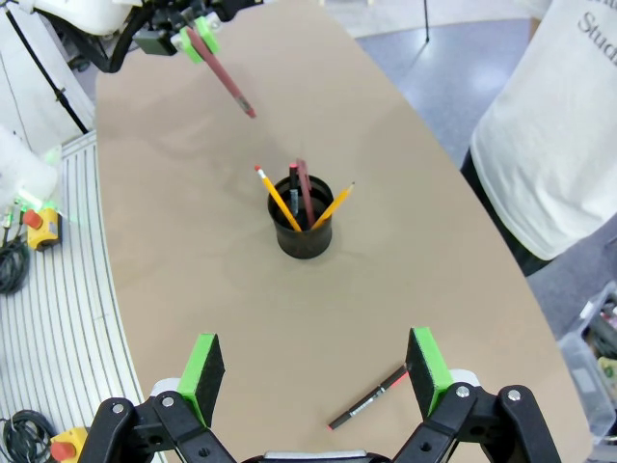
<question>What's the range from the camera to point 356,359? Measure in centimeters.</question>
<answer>Approximately 45cm.</answer>
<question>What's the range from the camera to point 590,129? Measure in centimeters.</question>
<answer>Approximately 39cm.</answer>
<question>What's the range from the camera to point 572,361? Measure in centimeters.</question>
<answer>Approximately 117cm.</answer>
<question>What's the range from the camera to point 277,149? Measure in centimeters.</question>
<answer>Approximately 59cm.</answer>
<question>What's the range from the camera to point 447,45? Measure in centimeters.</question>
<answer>Approximately 208cm.</answer>
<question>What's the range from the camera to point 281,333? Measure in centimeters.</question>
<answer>Approximately 47cm.</answer>
